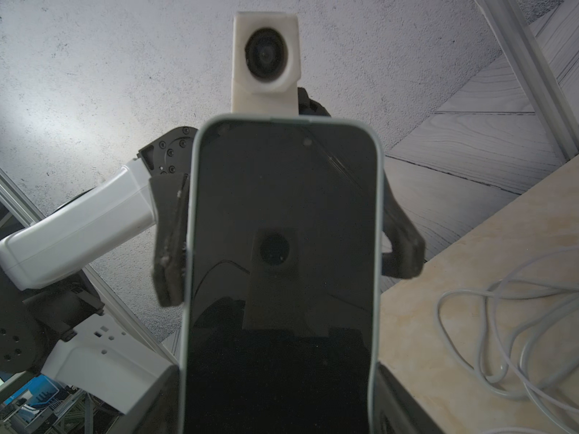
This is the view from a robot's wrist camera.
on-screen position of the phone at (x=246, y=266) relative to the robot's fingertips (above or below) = above
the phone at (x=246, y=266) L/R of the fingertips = left
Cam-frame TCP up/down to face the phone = up
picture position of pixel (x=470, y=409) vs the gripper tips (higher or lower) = lower
